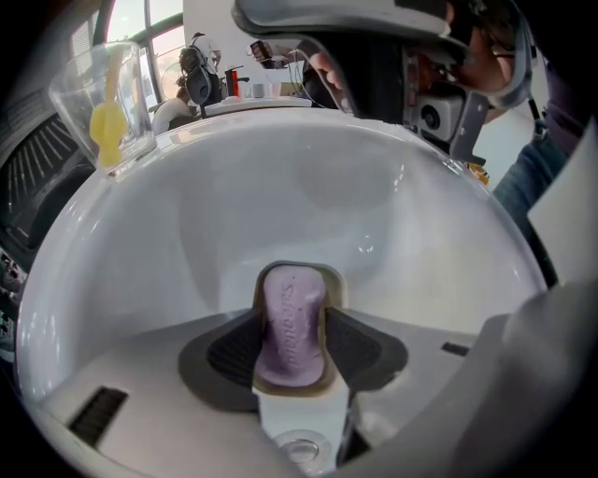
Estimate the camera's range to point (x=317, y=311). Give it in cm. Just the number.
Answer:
8.8
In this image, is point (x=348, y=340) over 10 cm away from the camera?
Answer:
no
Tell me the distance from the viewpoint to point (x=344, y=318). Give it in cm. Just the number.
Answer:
7.5
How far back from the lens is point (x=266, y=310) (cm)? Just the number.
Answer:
8.9
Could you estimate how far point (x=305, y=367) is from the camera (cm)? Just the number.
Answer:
8.0
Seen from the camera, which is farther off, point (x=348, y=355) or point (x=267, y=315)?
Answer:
point (x=267, y=315)
